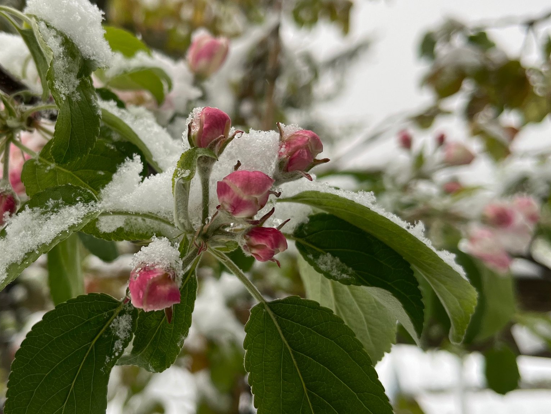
what length is the green stem at (239, 275)
In mm, please.
Answer: 19 millimeters.
ok so the pink flower bud at (243, 192) and the green stem at (239, 275), which one is further away from the camera in this shot
Answer: The green stem.
How wide is the green stem at (239, 275) where the fingers would close on it in mm?
Answer: 2 millimeters.
